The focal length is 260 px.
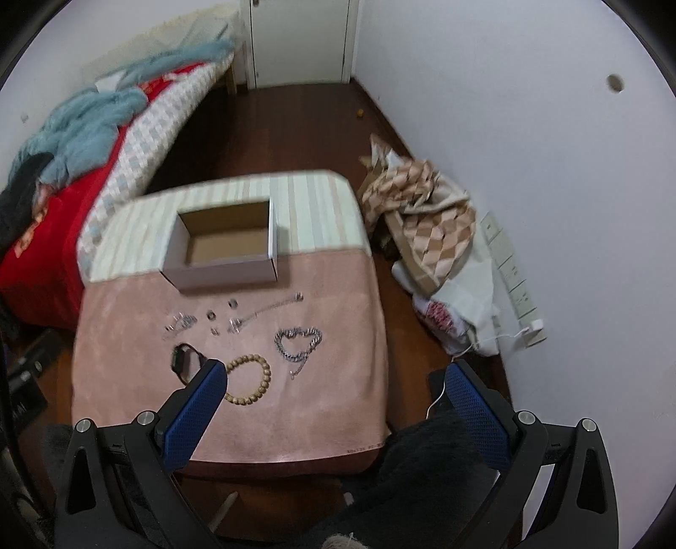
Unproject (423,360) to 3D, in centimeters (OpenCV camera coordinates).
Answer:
(28.7, 24.4, 80.6)

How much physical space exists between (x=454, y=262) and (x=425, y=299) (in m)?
0.148

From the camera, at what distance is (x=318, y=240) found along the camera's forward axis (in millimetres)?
452

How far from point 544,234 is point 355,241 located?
52.7 centimetres

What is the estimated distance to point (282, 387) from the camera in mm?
337

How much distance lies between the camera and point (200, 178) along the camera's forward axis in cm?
114.4

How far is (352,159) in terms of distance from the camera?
1.266 meters

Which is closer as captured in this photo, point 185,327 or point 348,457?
point 348,457

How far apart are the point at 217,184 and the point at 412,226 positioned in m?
0.616

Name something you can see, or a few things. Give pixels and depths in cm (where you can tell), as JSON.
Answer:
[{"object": "wooden bead bracelet", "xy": [249, 379]}, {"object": "white door", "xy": [299, 38]}, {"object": "empty open cardboard box", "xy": [225, 249], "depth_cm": 43.1}, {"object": "thick silver chain", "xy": [298, 342]}, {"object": "thin silver chain", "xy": [266, 308]}, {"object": "pink cloth", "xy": [329, 379], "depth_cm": 34.7}]

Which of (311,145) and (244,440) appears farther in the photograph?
(311,145)

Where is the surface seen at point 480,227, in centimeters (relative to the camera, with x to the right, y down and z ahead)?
(49.6, -20.6, 78.6)

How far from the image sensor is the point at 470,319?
2.149 ft

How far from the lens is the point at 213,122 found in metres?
1.439

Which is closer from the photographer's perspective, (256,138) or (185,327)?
(185,327)

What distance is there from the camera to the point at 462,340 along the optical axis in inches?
27.63

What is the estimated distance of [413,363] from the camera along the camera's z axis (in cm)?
80.0

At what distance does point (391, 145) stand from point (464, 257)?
3.146ft
